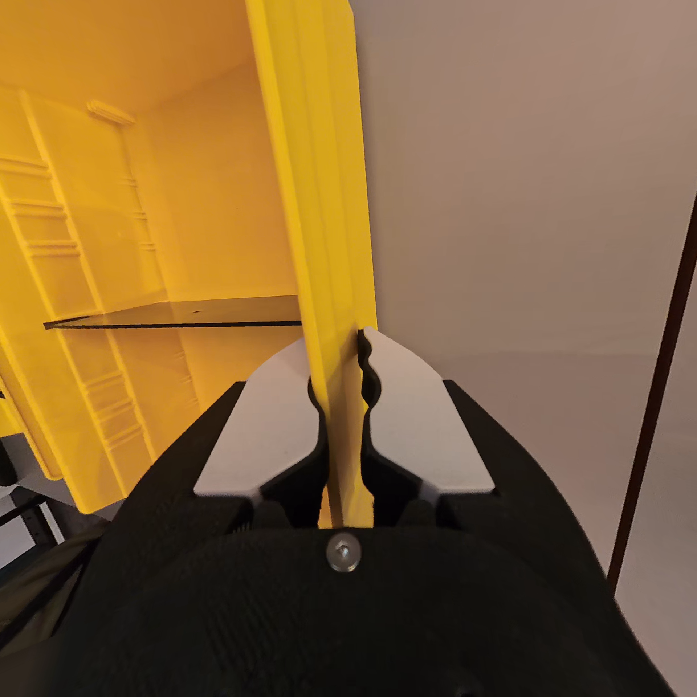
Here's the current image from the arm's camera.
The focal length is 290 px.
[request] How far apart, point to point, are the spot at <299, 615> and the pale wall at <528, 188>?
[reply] About 179 millimeters.
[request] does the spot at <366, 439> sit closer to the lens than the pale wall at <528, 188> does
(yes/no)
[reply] Yes.
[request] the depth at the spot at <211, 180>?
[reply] About 187 millimeters.
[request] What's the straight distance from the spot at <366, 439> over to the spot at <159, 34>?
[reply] About 210 millimeters.
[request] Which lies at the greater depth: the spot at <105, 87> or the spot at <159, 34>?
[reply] The spot at <105, 87>.
